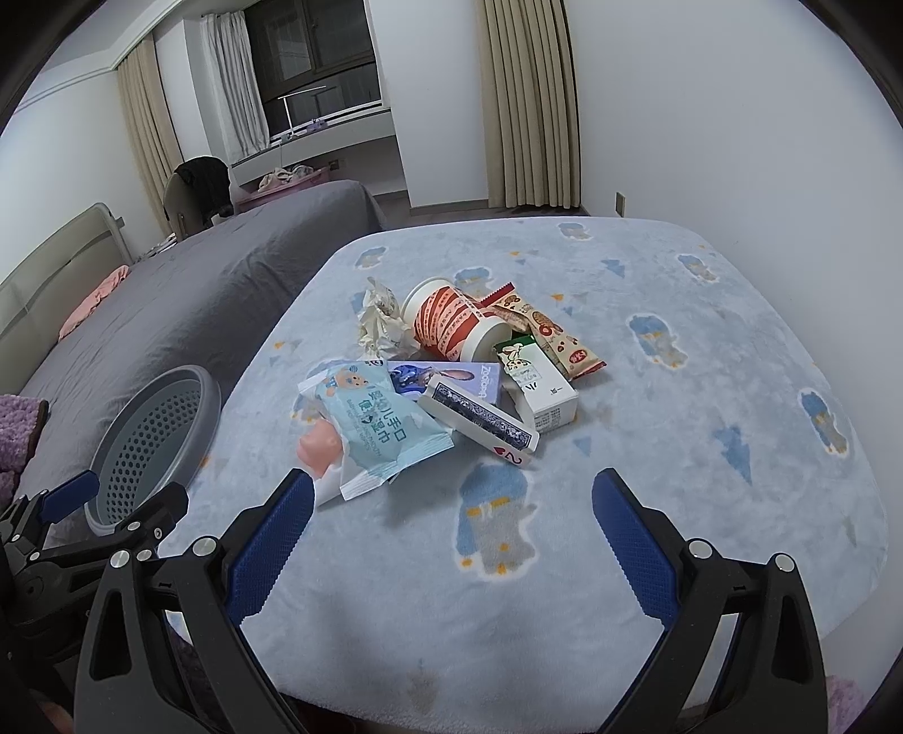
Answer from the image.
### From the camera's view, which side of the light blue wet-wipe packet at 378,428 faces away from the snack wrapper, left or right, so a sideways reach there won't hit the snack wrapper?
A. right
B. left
B

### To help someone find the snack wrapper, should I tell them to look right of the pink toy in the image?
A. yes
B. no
A

